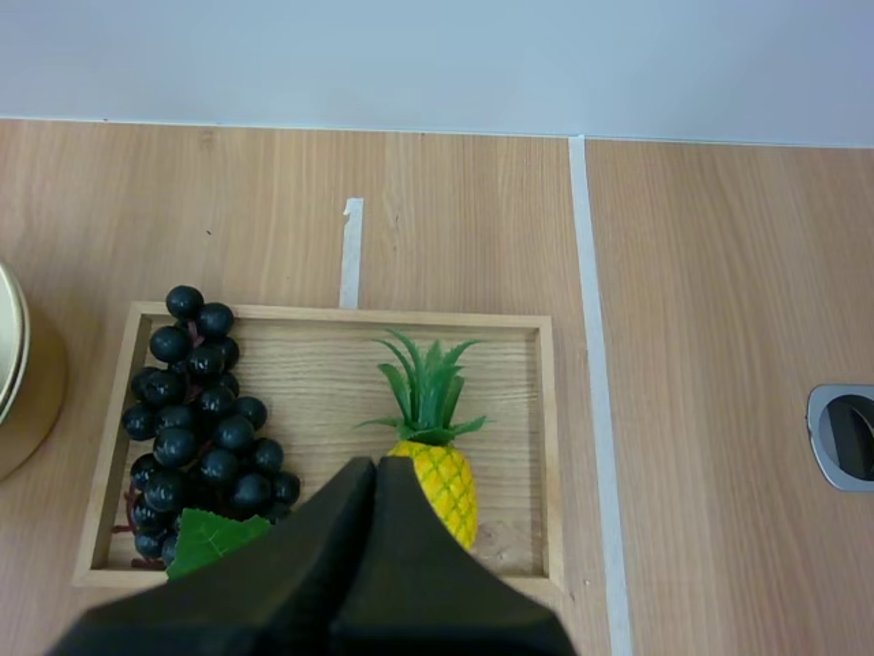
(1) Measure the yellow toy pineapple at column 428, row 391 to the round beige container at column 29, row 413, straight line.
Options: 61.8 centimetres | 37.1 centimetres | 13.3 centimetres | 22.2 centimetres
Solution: 22.2 centimetres
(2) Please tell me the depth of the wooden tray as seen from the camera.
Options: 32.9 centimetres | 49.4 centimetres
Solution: 32.9 centimetres
